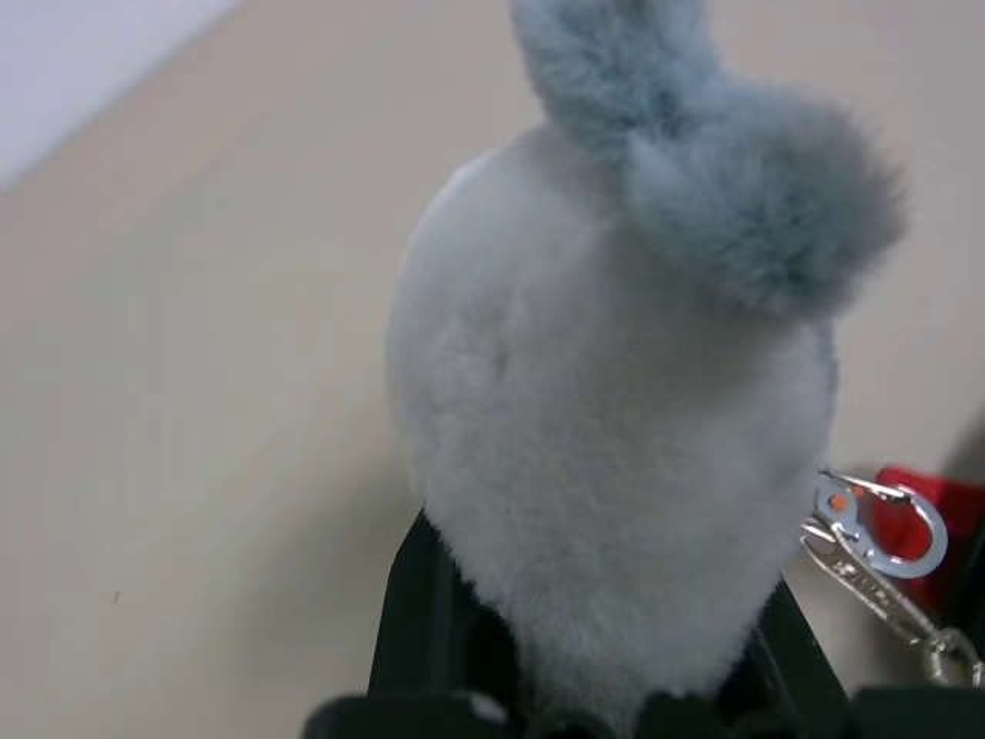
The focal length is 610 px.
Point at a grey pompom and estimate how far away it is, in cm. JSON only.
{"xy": [616, 464], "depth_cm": 5.8}
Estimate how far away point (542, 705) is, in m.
0.06
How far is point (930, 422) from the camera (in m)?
0.13
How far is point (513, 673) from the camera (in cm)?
6.3
